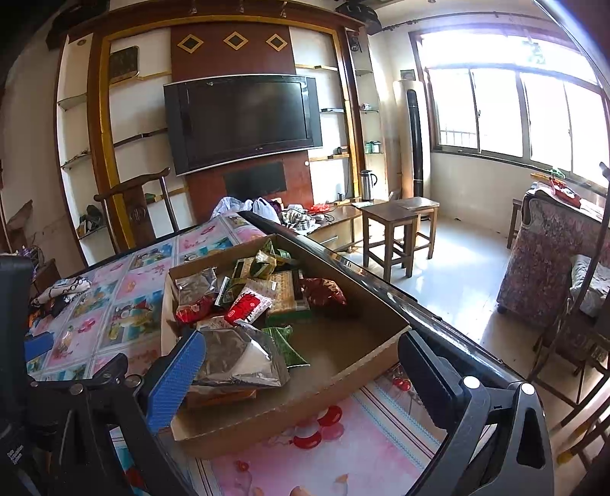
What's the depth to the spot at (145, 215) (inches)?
40.1 in
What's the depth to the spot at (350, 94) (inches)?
74.8 in
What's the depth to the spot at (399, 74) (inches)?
79.9 in
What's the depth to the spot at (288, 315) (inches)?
9.6 in
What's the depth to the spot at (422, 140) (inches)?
84.7 in
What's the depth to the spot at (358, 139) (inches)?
83.8 in
